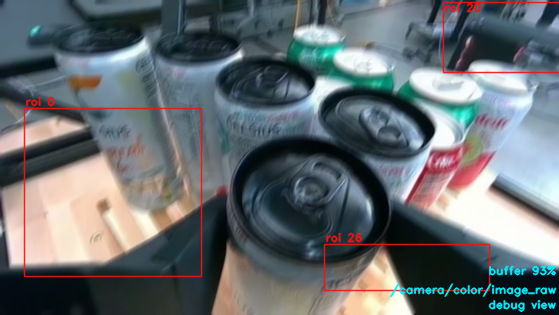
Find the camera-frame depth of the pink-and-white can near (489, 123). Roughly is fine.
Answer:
25cm
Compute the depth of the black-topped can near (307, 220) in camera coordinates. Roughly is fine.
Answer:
8cm
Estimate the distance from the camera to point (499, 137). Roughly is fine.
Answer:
26cm
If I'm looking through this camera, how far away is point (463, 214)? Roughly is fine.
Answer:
29cm
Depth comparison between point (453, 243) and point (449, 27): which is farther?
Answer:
point (449, 27)
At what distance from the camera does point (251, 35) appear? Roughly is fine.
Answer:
336cm
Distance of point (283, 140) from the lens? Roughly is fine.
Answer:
10cm
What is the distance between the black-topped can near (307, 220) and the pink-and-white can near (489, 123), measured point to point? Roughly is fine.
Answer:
25cm
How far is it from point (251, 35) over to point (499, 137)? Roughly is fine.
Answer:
347cm
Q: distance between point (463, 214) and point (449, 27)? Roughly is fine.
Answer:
395cm
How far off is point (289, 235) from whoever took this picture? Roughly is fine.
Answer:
8cm
